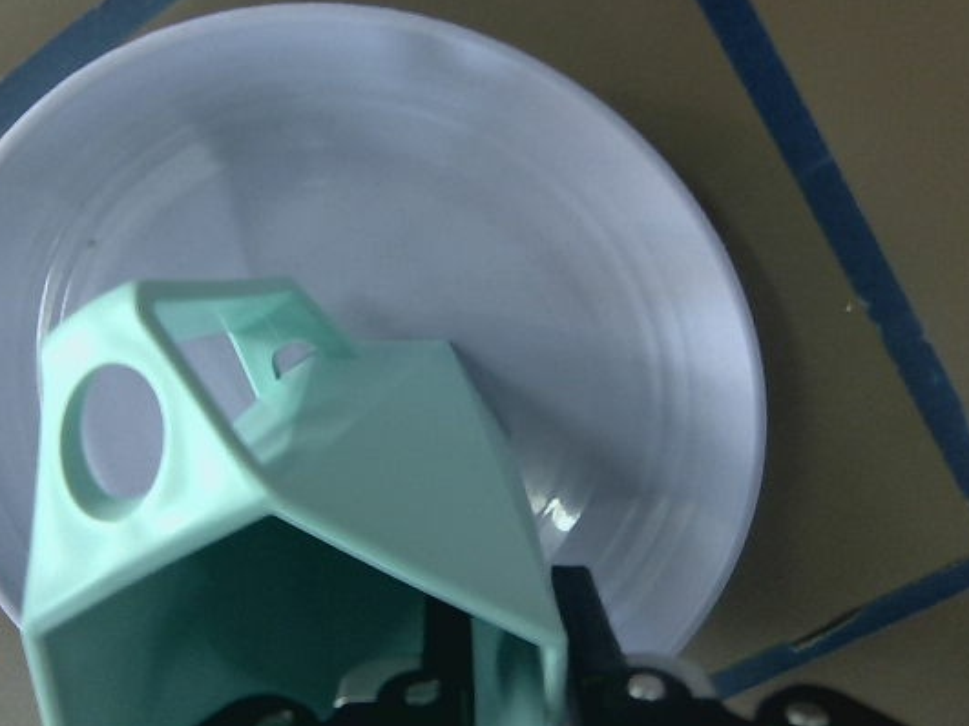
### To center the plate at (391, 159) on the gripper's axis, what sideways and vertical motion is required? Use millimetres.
The gripper should go 25 mm to the left and 90 mm up.

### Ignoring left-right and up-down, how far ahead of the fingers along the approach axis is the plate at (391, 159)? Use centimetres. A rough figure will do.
5 cm or so.

